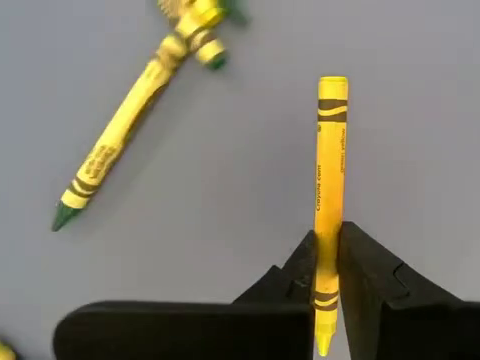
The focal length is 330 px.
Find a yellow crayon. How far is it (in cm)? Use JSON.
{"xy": [171, 53], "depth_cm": 12.2}
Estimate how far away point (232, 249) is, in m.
0.137
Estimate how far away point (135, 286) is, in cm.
13.9
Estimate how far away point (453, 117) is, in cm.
13.2
